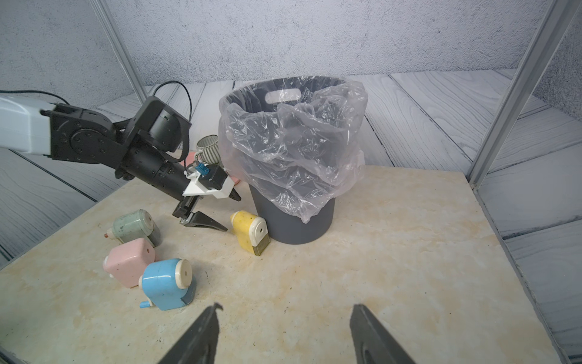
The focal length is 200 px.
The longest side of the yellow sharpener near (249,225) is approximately 3.7 inches.
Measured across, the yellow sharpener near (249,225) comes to 2.6 inches.
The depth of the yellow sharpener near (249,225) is 16.0 inches.
